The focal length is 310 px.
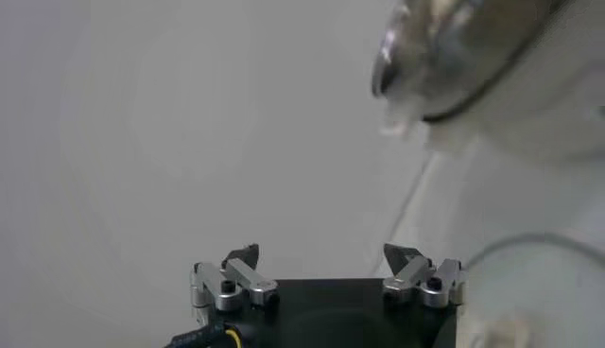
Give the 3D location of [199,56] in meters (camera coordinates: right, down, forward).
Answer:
(-0.214, -0.256, 0.648)

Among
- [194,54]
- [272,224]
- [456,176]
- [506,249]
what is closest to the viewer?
[506,249]

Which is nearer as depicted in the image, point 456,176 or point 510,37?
point 510,37

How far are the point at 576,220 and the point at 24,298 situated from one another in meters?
1.121

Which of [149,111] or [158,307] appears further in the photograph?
[158,307]

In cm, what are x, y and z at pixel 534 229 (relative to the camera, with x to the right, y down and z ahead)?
(26.0, 5.6, 34.6)

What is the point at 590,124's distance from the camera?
27.7 cm

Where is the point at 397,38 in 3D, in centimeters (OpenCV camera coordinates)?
(13.9, -20.6, 45.4)

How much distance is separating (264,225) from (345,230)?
0.191 m

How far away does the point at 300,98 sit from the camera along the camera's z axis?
0.666 metres

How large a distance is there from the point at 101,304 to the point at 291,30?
0.807 metres

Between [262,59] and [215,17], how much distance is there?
0.124 meters

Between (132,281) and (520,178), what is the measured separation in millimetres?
838

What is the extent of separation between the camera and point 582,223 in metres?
0.298

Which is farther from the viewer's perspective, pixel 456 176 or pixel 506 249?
pixel 456 176

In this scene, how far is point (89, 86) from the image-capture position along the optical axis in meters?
0.660

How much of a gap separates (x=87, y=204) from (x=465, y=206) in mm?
797

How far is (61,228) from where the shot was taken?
738mm

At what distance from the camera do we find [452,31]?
0.243m

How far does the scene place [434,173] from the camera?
0.636 m

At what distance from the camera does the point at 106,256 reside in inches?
29.86

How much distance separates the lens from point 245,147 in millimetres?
692

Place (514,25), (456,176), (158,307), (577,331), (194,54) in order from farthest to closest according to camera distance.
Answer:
(158,307), (194,54), (456,176), (577,331), (514,25)
